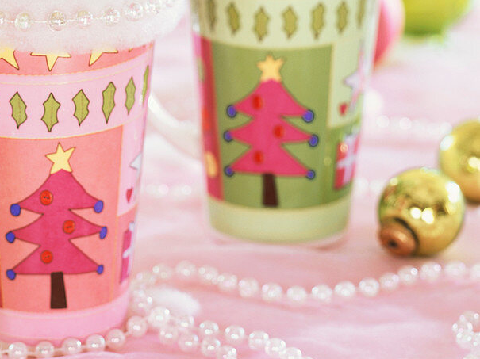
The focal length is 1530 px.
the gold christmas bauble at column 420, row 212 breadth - 4.1 cm
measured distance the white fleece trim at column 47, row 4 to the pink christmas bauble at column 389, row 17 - 34.1 cm
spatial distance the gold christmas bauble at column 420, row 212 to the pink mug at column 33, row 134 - 18.3 cm
